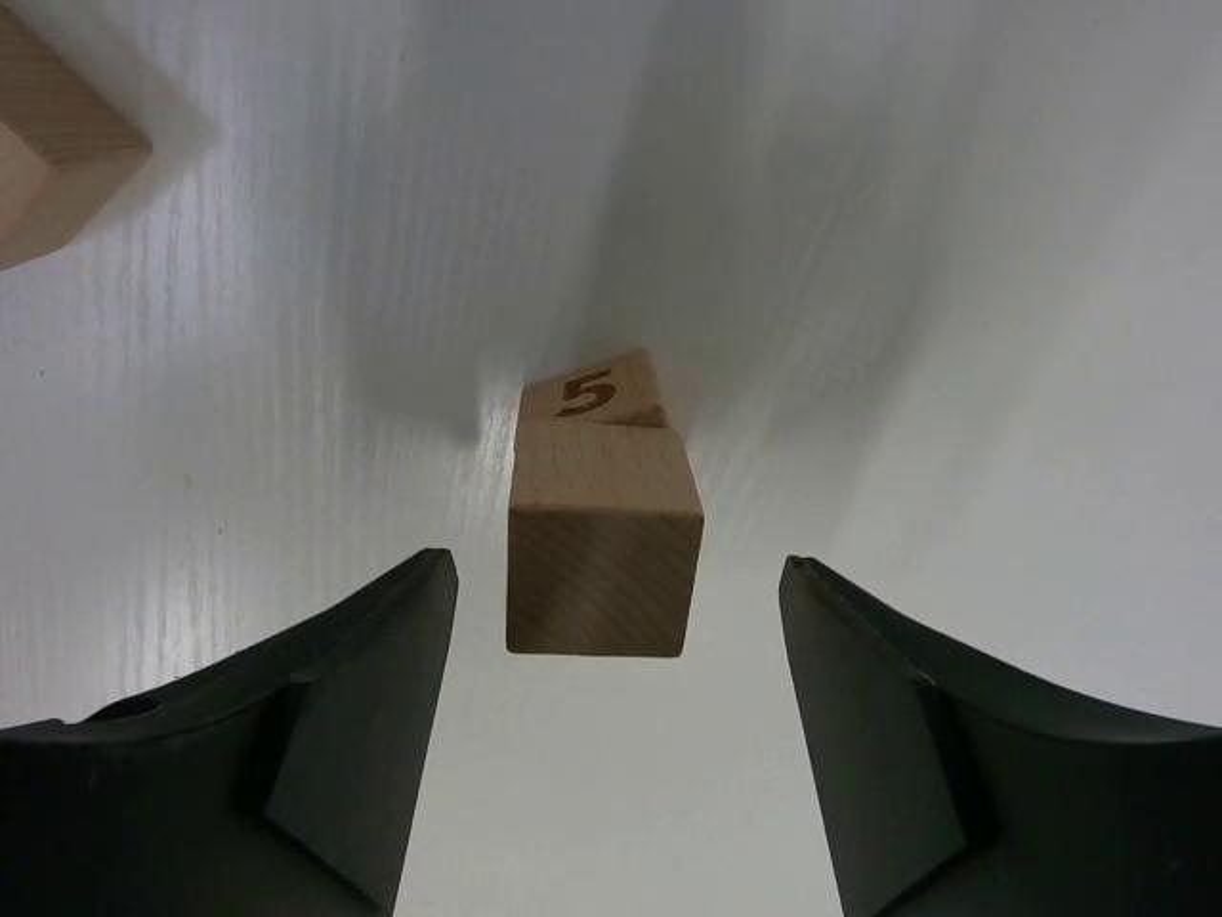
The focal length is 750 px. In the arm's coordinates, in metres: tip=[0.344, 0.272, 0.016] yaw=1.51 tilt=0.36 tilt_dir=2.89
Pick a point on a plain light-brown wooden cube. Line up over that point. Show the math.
Plain light-brown wooden cube: pixel (604, 501)
Spot straight below the gripper: (610, 576)
Gap right in the picture ≈ -0.002 m
Gap up in the picture ≈ 0.031 m
Picture right, in the arm's axes = (cos(yaw), sin(yaw)) = (cos(1.51), sin(1.51)) = (0.061, 0.998)
Picture up, in the arm's axes = (-sin(yaw), cos(yaw)) = (-0.998, 0.061)
Move = gap right × picture right + gap up × picture up = -0.002 × (0.061, 0.998) + 0.031 × (-0.998, 0.061) = (-0.031, 0.000) m
New position = tip + move = (0.344, 0.272) + (-0.031, 0.000) = (0.313, 0.272) m
Distance to move = √((-0.031)² + 0.000²) = 0.031 m
Lined up to begin with (within 0.02 m)? 0.031 ≥ 0.02, so no
